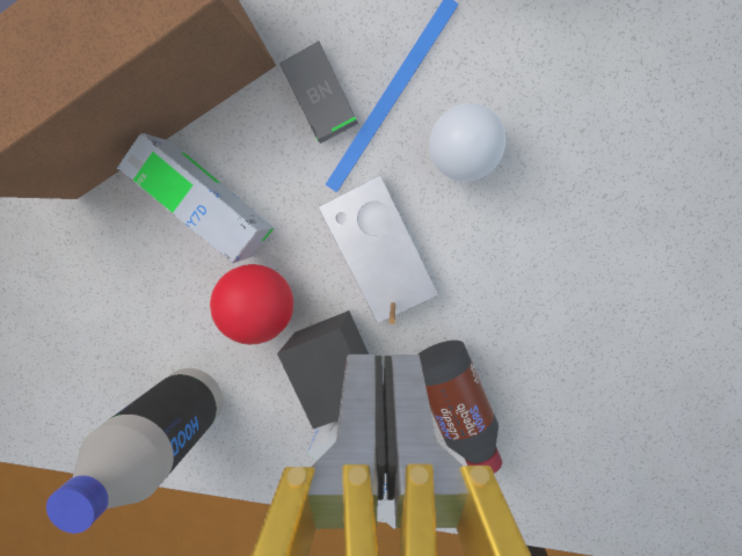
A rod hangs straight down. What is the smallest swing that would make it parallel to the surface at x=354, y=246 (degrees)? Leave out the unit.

90

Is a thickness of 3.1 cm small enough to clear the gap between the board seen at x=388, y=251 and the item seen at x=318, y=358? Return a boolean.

False

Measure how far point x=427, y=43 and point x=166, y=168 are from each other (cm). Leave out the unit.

22.7

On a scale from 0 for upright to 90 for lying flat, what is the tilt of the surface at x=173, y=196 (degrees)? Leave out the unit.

90

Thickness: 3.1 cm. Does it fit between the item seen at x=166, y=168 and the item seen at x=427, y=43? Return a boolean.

True

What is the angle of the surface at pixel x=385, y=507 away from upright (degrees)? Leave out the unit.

90

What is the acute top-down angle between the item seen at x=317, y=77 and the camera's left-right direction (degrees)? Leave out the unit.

64

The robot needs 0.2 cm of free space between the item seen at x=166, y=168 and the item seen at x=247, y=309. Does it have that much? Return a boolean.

True

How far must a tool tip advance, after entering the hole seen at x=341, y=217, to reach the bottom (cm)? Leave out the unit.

0.5

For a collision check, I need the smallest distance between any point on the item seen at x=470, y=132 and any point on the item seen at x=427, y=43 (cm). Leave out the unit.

4.3

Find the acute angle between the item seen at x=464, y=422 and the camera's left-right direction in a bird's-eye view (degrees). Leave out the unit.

66

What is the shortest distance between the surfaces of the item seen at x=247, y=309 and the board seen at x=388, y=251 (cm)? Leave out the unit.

5.1

